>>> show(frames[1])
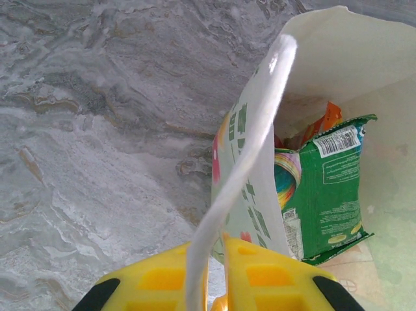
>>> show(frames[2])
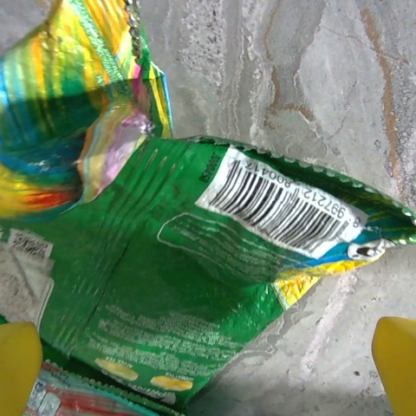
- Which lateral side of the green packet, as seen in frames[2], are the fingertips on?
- Right
